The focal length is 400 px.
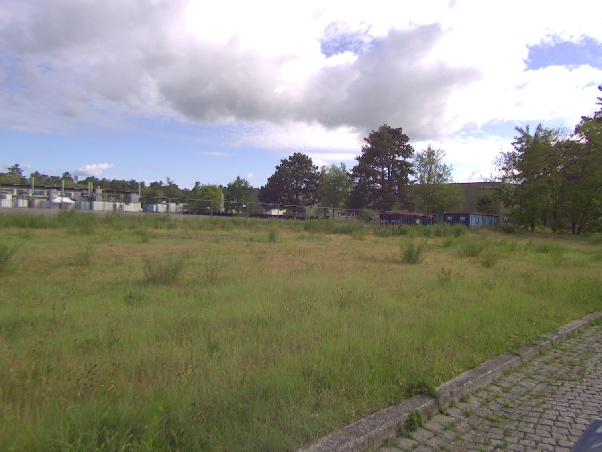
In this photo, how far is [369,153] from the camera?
7582 centimetres

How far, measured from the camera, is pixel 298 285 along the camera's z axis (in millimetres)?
7715

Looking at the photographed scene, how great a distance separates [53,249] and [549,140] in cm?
3889

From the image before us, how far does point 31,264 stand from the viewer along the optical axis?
350 inches

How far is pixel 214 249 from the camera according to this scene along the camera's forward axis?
13584 mm

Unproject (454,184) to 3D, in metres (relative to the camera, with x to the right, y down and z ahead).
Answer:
(28.11, -7.36, 72.99)

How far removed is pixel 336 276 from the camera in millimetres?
9217

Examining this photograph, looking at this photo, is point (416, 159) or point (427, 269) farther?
point (416, 159)

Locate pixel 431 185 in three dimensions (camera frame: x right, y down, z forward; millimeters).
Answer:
(23933, -7085, 73012)

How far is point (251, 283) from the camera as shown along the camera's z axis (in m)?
7.64

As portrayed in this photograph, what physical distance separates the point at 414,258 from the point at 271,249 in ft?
16.2

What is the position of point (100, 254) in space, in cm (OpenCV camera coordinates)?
(-561, 76, 1093)

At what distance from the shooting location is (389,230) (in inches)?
967

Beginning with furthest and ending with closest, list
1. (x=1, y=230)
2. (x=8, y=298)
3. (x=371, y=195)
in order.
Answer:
1. (x=371, y=195)
2. (x=1, y=230)
3. (x=8, y=298)

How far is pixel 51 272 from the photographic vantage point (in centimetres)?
801

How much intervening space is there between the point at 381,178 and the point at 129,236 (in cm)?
6344

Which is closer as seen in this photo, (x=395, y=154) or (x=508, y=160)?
(x=508, y=160)

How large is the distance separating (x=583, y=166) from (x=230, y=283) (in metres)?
41.7

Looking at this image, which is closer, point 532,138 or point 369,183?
point 532,138

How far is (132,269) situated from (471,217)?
31.8m

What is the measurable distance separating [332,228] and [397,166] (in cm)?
5327

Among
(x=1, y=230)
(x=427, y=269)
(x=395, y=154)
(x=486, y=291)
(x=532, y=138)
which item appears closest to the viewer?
(x=486, y=291)

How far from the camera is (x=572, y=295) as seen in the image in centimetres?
749
